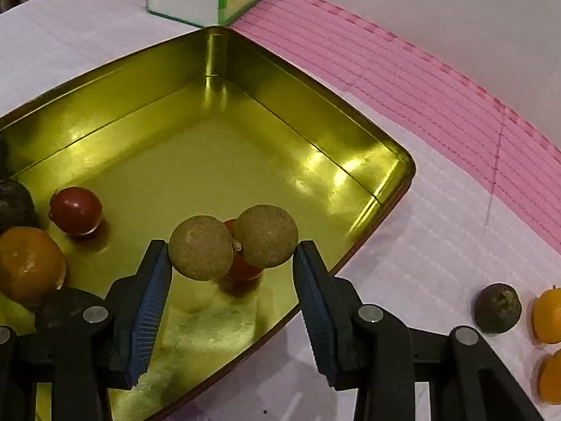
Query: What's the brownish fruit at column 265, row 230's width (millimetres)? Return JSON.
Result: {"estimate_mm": 20}
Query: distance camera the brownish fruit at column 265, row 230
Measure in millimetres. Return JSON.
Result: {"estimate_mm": 111}
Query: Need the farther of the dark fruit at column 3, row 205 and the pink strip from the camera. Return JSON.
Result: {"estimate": "pink strip"}
